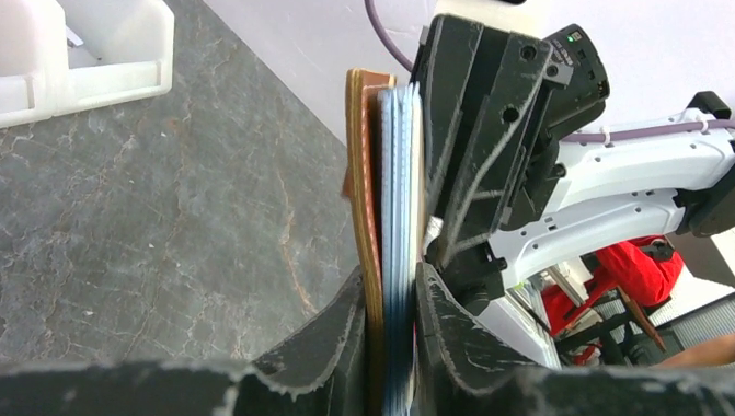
In this picture, how far from the camera is the surface at [265, 34]? Use millimeters. Digits only.
694
Using depth, how far is the surface at [362, 171] from the surface at [57, 245]? Use millimeters. Digits only.
276
Tell me how far into the scene the surface at [10, 192] sits, measured from the camera. Use millimeters. Digits only.
302
